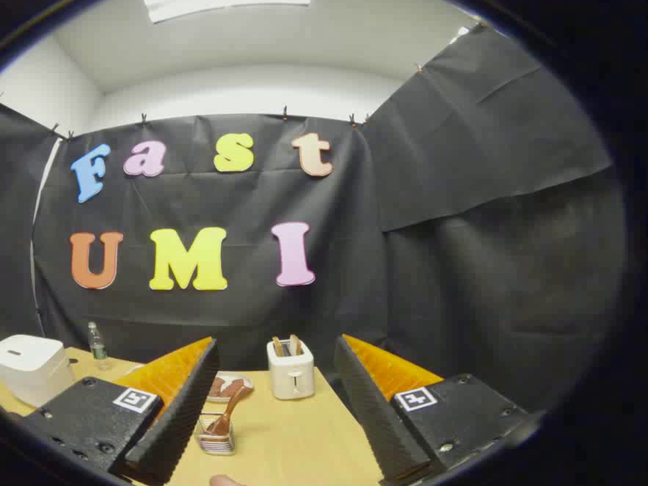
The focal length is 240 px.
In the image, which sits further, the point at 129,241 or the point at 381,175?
the point at 381,175

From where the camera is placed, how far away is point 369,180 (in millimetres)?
1166

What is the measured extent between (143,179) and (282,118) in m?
0.850

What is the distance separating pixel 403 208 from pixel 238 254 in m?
0.748

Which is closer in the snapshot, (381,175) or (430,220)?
(430,220)

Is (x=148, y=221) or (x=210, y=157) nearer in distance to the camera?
(x=148, y=221)

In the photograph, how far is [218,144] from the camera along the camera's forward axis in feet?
3.330

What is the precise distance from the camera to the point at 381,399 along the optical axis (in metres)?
0.077

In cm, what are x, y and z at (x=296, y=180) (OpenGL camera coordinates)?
(-12.3, 33.9, -107.9)

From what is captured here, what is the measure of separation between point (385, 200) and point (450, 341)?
756 millimetres

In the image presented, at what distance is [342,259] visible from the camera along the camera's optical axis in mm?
1058

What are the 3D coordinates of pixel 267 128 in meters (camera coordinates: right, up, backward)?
(-0.275, 0.713, -1.121)

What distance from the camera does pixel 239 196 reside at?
1.006 meters

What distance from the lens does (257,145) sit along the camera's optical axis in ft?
3.554

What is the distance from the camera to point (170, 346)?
763mm

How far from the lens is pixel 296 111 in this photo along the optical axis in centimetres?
126.5

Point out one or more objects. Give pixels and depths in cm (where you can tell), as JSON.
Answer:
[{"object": "clear chopstick holder", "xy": [215, 442]}, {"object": "toaster", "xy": [290, 370], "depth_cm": 55.7}, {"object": "rice cooker", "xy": [28, 367]}]

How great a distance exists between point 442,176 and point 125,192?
1.395 metres
